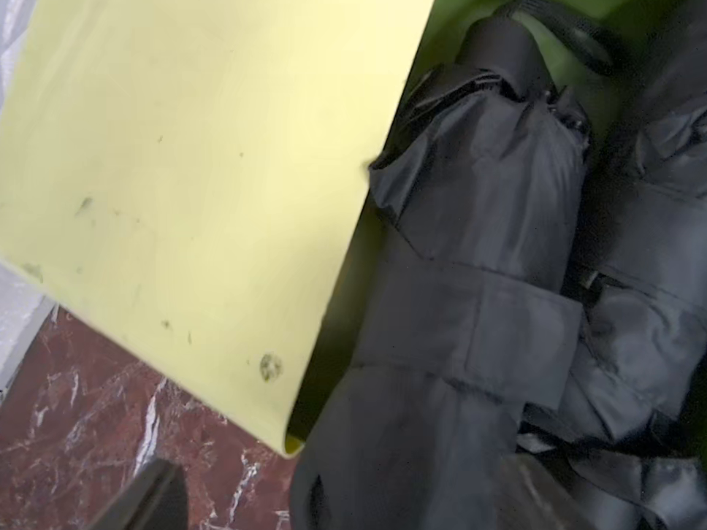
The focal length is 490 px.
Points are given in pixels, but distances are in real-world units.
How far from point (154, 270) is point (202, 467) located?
32.0 centimetres

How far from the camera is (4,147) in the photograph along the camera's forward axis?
222 mm

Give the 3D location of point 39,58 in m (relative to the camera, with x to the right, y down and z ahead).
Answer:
(-0.146, -0.090, 0.214)

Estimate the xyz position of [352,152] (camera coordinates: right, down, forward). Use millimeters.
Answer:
(-1, -37, 166)

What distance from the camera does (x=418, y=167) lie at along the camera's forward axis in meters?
0.161

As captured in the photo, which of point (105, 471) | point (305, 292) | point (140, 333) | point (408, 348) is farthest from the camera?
point (105, 471)

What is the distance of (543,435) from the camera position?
0.593ft

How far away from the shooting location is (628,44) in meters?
0.198

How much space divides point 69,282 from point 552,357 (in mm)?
192

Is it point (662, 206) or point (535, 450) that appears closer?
point (662, 206)

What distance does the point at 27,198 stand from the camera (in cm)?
21.7

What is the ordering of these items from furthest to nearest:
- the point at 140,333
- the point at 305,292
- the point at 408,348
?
the point at 140,333 > the point at 305,292 > the point at 408,348

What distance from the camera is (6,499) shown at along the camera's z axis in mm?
561

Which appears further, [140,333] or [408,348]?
[140,333]

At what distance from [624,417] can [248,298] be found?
5.13 inches

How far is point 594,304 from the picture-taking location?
169mm

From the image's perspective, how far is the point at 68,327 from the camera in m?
0.532

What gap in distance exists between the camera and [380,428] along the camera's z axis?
13.9 cm

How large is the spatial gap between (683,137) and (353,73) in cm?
10.7

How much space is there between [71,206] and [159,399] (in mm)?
315

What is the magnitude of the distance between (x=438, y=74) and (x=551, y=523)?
0.445 feet

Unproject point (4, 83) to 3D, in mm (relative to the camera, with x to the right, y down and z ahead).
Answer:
(-297, -145, 393)

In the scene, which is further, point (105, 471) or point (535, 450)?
point (105, 471)
